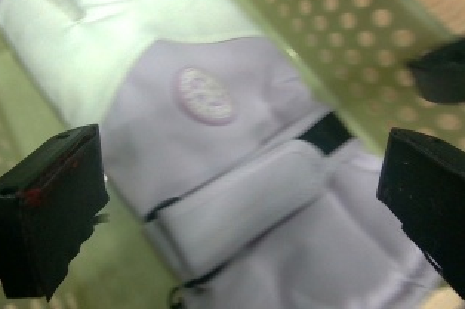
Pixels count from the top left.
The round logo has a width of 0.030 m.
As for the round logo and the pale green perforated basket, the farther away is the pale green perforated basket.
